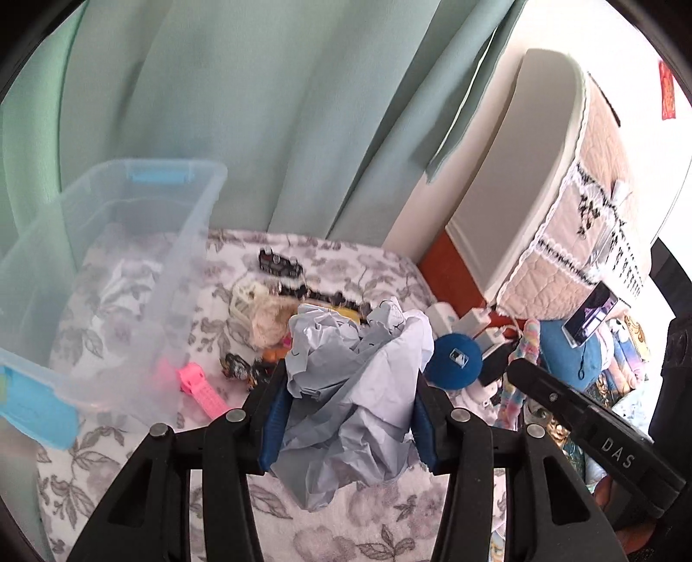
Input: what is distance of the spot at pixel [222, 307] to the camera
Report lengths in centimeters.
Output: 31.6 centimeters
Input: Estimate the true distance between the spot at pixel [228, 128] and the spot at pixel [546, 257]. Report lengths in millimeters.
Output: 521 millimeters
